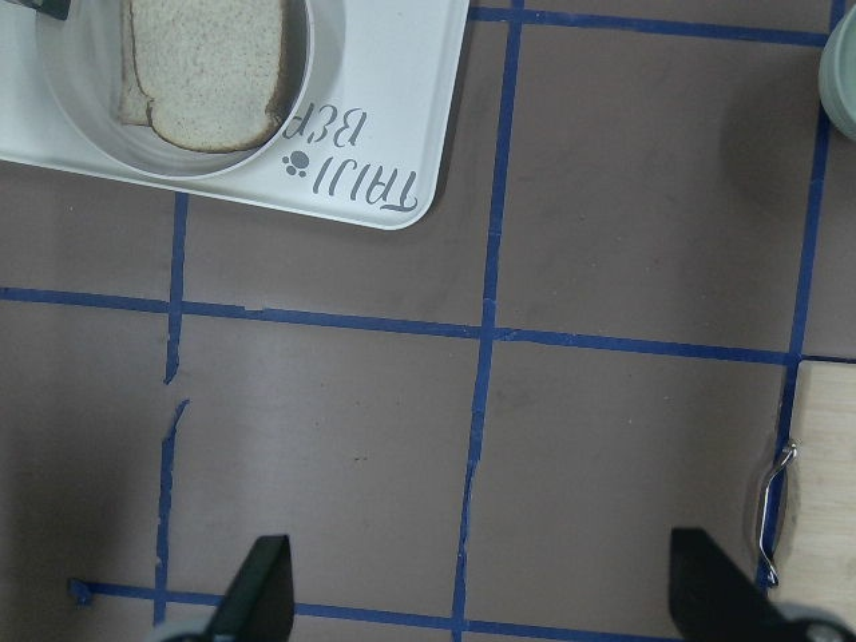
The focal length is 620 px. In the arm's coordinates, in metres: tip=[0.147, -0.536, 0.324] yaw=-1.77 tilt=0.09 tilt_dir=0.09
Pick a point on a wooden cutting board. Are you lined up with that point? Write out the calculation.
Wooden cutting board: pixel (816, 554)
Where the gripper would land: (459, 384)
Error right in the image: about 0.272 m
Error up in the image: about -0.135 m
Image right, in the arm's axes = (cos(yaw), sin(yaw)) = (cos(-1.77), sin(-1.77)) = (-0.198, -0.980)
Image up, in the arm's axes = (-sin(yaw), cos(yaw)) = (0.980, -0.198)
Move = error right * image right + error up * image up = 0.272 * (-0.198, -0.980) + (-0.135) * (0.980, -0.198) = (-0.186, -0.240) m
Target = tip + move = (0.147, -0.536) + (-0.186, -0.240) = (-0.039, -0.776) m
Distance to move = sqrt((-0.186)^2 + (-0.240)^2) = 0.304 m
Lined up (within 0.02 m)? 0.304 >= 0.02, so no
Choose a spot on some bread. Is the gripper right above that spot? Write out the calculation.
Bread: pixel (209, 56)
Where the gripper would land: (459, 384)
Error right in the image: about -0.176 m
Error up in the image: about 0.247 m
Image right, in the arm's axes = (cos(yaw), sin(yaw)) = (cos(-1.77), sin(-1.77)) = (-0.198, -0.980)
Image up, in the arm's axes = (-sin(yaw), cos(yaw)) = (0.980, -0.198)
Move = error right * image right + error up * image up = -0.176 * (-0.198, -0.980) + 0.247 * (0.980, -0.198) = (0.277, 0.124) m
Target = tip + move = (0.147, -0.536) + (0.277, 0.124) = (0.424, -0.412) m
Distance to move = sqrt(0.277^2 + 0.124^2) = 0.303 m
Lined up (within 0.02 m)? 0.303 >= 0.02, so no
